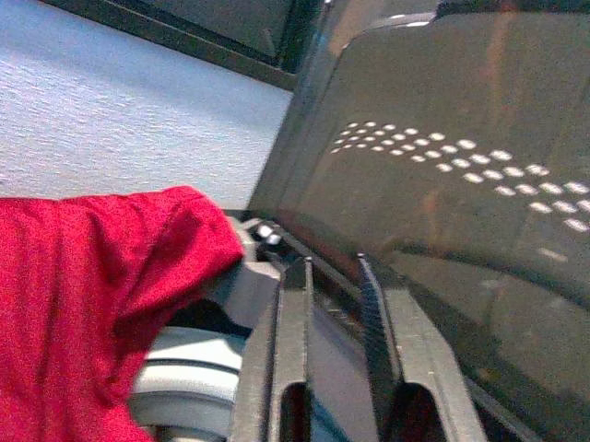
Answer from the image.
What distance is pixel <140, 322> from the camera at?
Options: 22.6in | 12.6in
12.6in
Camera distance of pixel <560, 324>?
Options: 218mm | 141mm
218mm
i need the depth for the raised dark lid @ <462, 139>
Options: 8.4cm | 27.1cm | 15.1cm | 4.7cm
27.1cm
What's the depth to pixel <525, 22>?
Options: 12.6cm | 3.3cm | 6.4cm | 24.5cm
24.5cm
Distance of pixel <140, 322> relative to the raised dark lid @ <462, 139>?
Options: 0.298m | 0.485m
0.298m
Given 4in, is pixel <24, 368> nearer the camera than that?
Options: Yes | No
No
